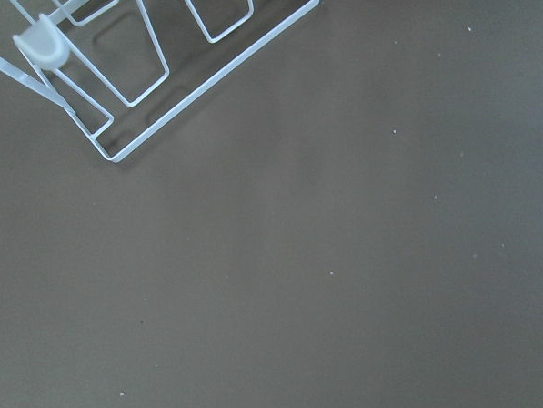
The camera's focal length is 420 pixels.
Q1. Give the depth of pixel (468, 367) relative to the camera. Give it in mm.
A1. 356

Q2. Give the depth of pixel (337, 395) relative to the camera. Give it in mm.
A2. 354

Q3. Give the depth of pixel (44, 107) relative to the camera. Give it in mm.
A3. 359

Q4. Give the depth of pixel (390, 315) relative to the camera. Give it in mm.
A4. 357

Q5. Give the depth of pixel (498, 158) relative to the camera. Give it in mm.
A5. 363

